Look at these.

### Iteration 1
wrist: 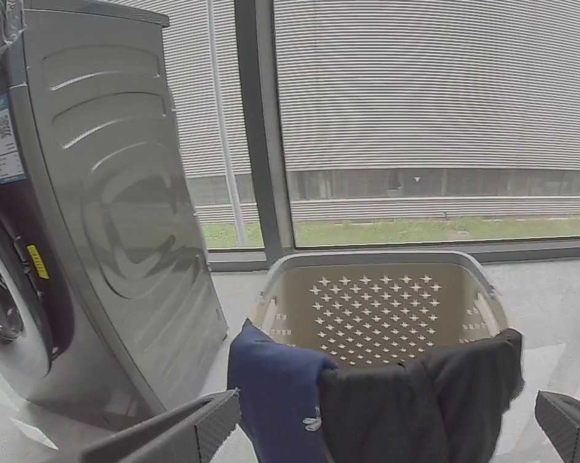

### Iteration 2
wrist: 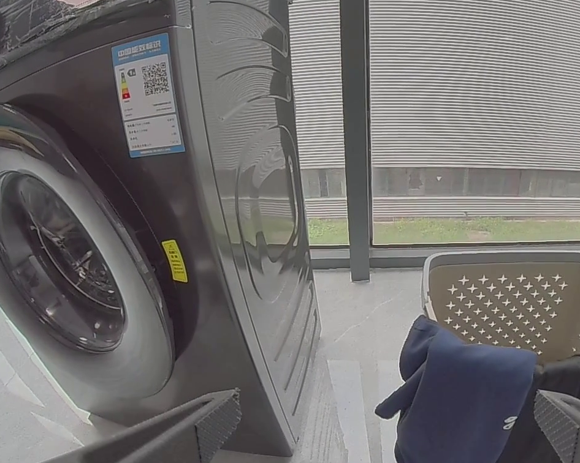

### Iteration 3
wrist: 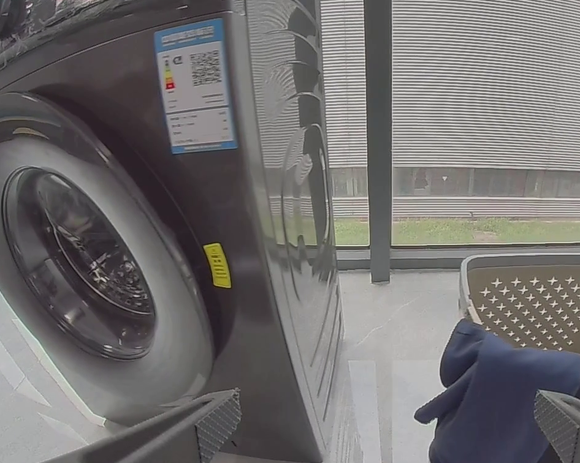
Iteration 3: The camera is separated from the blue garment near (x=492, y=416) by 302 mm.
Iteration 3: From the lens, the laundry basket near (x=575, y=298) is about 466 mm away.
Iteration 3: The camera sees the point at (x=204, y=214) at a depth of 320 mm.
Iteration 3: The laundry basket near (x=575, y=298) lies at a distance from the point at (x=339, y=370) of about 573 mm.
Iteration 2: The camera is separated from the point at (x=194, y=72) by 292 mm.
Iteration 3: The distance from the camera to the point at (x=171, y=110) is 278 mm.
